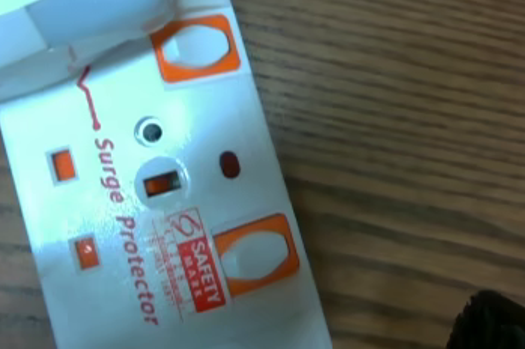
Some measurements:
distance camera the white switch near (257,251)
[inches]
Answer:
Depth: 4.7 inches.
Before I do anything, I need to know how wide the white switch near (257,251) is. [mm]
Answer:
About 11 millimetres.
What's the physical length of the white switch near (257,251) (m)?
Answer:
My estimate is 0.016 metres.
